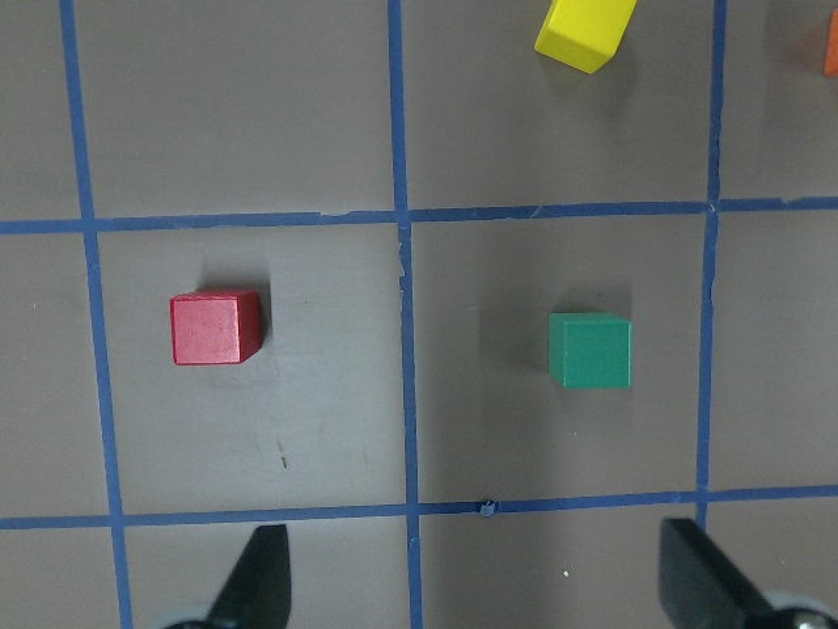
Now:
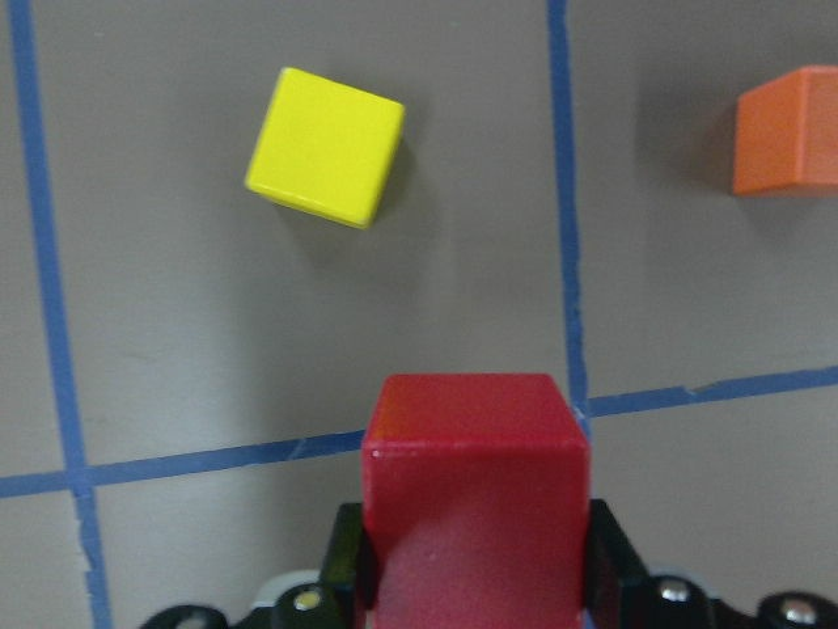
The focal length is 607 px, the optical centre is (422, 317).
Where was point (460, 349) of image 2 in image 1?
[642, 157]
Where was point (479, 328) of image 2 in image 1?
[655, 145]
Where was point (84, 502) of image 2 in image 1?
[405, 231]
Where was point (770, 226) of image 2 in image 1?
out of view
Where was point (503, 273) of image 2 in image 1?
[674, 111]
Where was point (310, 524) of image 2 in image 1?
[537, 260]
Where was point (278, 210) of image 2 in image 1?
[541, 59]
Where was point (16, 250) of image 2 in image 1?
[382, 70]
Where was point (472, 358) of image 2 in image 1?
[648, 164]
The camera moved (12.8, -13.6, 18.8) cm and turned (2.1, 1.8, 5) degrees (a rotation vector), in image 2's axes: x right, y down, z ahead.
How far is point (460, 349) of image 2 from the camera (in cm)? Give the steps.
Same point in image 1: (642, 157)
Lens distortion: small
Corrected for the turn = (642, 157) rotated by (-2.1, -1.8, -5) degrees = (605, 165)
Shift in y = 165 - 349 = -184 px
Pixels from centre = 165 - 317 = -152 px
Depth = (focal length · move down - pixels from centre · move ahead) / shift = (607 · (-13.6) - (-152) · 18.8) / (-184) = (-8255.2 - (-2857.6)) / (-184) = -5397.6 / (-184) = 29.3 cm
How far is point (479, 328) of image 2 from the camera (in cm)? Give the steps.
Same point in image 1: (655, 145)
Lens distortion: small
Corrected for the turn = (655, 145) rotated by (-2.1, -1.8, -5) degrees = (617, 152)
Shift in y = 152 - 328 = -176 px
Pixels from centre = 152 - 317 = -165 px
Depth = (focal length · move down - pixels from centre · move ahead) / shift = (607 · (-13.6) - (-165) · 18.8) / (-176) = (-8255.2 - (-3102)) / (-176) = -5153.2 / (-176) = 29.3 cm
